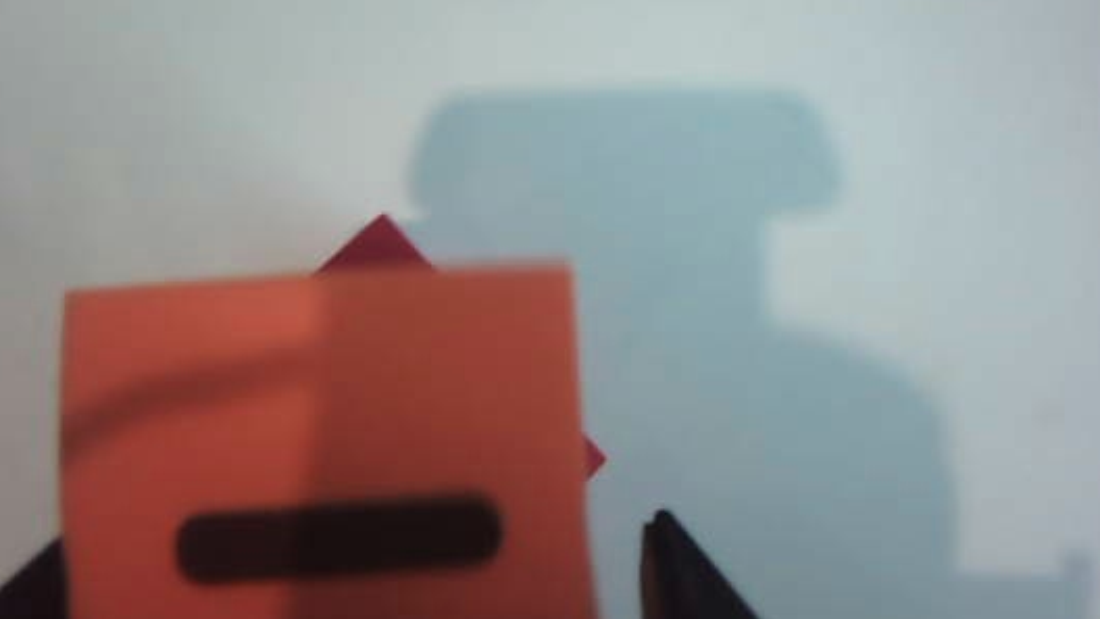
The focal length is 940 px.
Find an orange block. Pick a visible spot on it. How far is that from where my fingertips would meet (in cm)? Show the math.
Where the fingertips would meet: at (387, 547), depth ≈ 9.6 cm
Orange block: at (323, 474), depth ≈ 8.9 cm
Ahead = object depth - fingertip depth = 8.9 - 9.6 = -0.7 cm
Right of the fingertips ≈ -0.5 cm
Down from the fingertips ≈ -0.9 cm
Distance = sqrt(ahead^2 + right^2 + down^2) = sqrt((-0.7)^2 + (-0.5)^2 + (-0.9)^2) = 1.2 cm
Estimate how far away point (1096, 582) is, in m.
0.17
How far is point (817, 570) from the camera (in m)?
0.18
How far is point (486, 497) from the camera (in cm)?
8.8
